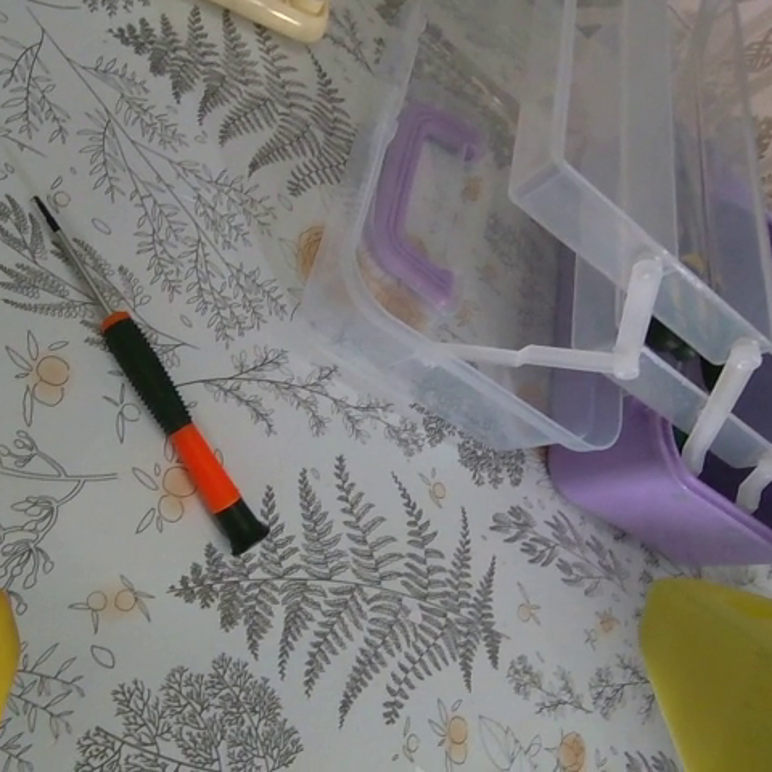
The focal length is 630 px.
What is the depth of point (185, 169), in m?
0.265
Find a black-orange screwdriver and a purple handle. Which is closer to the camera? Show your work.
Black-orange screwdriver: at (129, 346), depth ≈ 21.8 cm
Purple handle: at (423, 124), depth ≈ 36.5 cm
Comparison: 21.8 < 36.5
Closer: black-orange screwdriver
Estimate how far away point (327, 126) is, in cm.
32.3
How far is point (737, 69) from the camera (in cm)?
30.8
